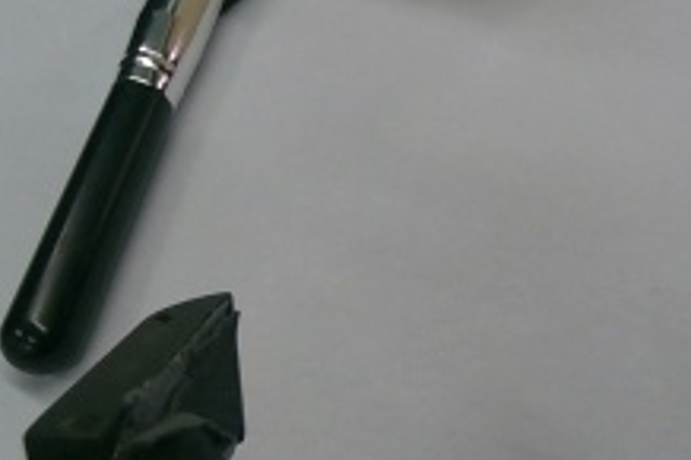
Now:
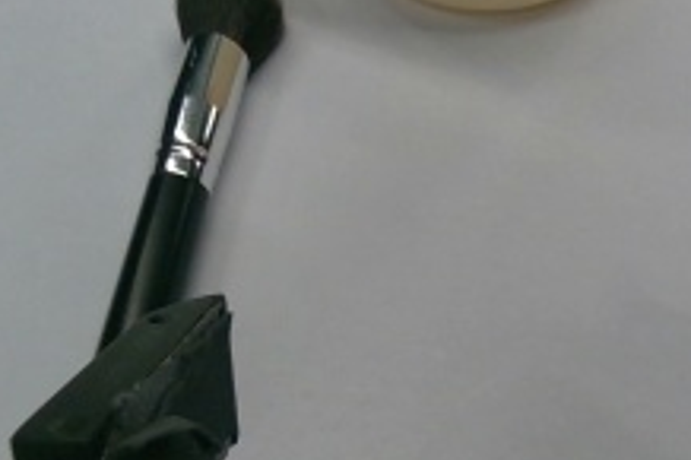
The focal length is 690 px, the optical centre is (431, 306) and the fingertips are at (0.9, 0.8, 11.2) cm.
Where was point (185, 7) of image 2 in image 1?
out of view
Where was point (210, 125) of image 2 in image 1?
[179, 44]
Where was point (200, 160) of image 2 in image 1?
[165, 73]
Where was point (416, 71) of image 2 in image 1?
[396, 7]
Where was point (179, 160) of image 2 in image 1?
[141, 69]
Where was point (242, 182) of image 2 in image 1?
[209, 105]
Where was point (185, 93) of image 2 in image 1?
[154, 8]
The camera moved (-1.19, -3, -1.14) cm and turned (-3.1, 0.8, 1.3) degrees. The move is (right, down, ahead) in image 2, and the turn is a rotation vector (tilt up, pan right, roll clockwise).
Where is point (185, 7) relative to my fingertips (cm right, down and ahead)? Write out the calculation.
Same point in image 1: out of view, so can't triangulate
Depth ~ 21.3 cm
Right of the camera = (x - centre x) * depth / focal length = (185 - 431) * 21.3 / 690 = -7.6 cm
Down from the camera = (y - centre y) * depth / focal length = (7 - 306) * 21.3 / 690 = -9.2 cm
Offset = (right, down, depth) - fingertips = (-7.6, -9.2, 21.3) - (0.9, 0.8, 11.2) = (-8.5, -10.0, 10.1) cm
Would the fingertips close on that exact spot? no
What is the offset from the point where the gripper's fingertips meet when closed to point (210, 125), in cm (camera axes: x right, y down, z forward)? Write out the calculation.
Same point in image 1: (179, 44)
Lens distortion: small
With the camera's turn undone = (179, 44) rotated by (3.1, -0.8, -1.3) degrees = (156, 5)
Parallax in y = 5 - 125 = -120 px
Pixels from centre = 5 - 306 = -301 px
Depth = (focal length * move down - pixels from centre * move ahead) / parallax = (690 * (-3) - (-301) * (-1.14)) / (-120) = (-2070 - 343.14) / (-120) = -2413.14 / (-120) = 20.1 cm
Right of the camera = (x - centre x) * depth / focal length = (210 - 431) * 20.1 / 690 = -6.4 cm
Down from the camera = (y - centre y) * depth / focal length = (125 - 306) * 20.1 / 690 = -5.3 cm
Offset = (right, down, depth) - fingertips = (-6.4, -5.3, 20.1) - (0.9, 0.8, 11.2) = (-7.3, -6.1, 8.9) cm
Would the fingertips close on that exact spot? no
